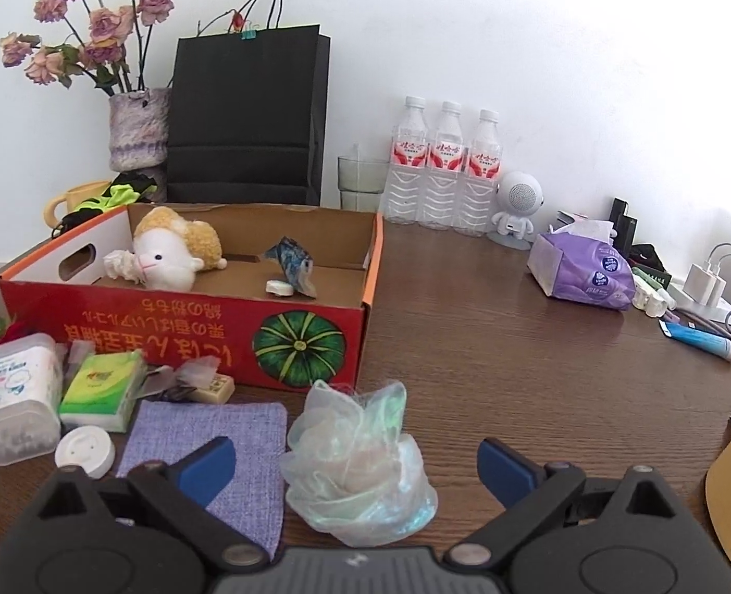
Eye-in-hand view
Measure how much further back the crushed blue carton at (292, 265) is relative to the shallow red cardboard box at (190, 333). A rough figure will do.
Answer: approximately 125 mm
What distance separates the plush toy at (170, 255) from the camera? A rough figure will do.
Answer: approximately 320 mm
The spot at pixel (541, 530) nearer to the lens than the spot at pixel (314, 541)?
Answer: yes
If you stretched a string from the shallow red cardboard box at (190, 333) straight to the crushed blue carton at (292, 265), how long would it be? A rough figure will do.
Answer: approximately 143 mm
